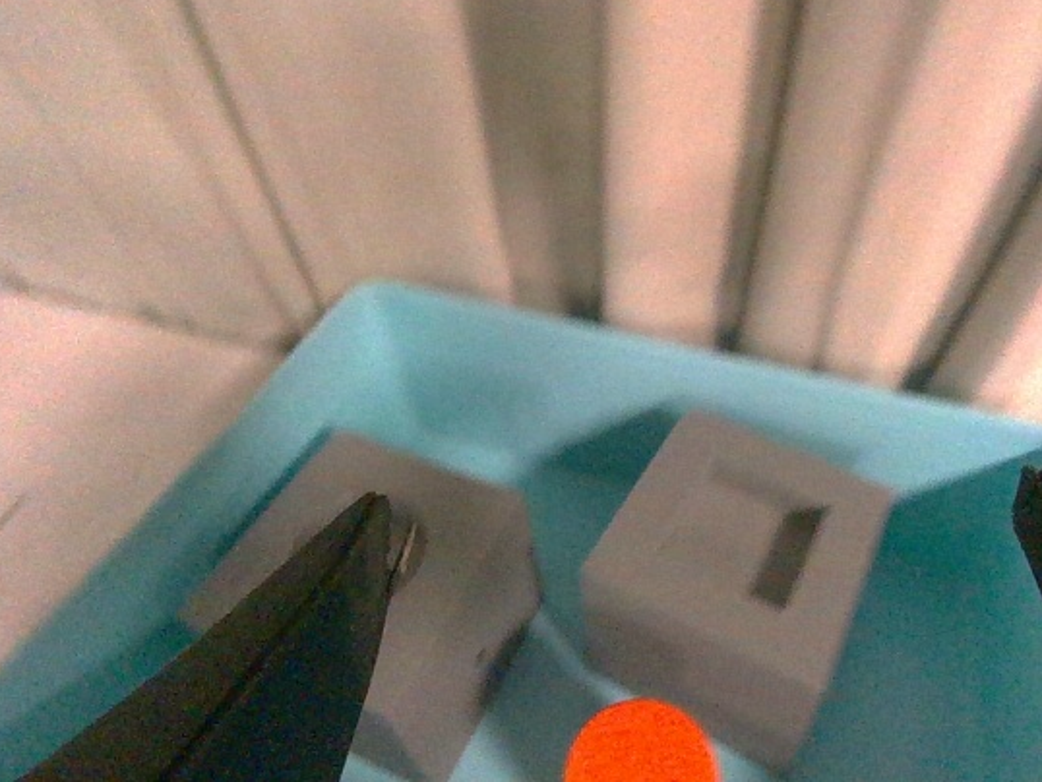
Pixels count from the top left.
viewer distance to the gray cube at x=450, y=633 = 0.265 meters
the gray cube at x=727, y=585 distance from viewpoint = 0.269 meters
